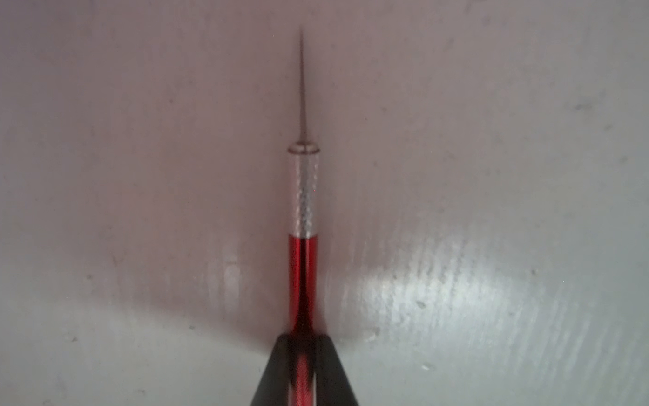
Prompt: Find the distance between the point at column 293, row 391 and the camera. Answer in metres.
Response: 0.099 m.

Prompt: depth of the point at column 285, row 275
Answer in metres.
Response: 0.087 m.

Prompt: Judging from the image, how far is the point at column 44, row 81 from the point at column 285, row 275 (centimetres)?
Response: 7.3 cm.

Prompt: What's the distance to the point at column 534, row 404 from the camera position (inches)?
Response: 4.1 in.

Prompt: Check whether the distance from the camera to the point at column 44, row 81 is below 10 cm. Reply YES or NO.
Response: YES.

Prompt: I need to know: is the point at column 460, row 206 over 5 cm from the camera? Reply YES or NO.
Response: YES.

